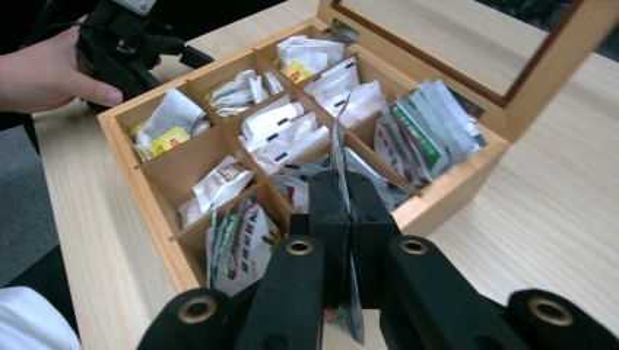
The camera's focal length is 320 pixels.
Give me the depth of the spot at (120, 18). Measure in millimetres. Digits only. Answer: 286
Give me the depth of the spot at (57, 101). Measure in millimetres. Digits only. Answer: 321
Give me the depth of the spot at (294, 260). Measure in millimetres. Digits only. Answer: 66
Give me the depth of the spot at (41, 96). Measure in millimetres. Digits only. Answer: 307
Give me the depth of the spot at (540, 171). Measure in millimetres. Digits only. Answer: 293
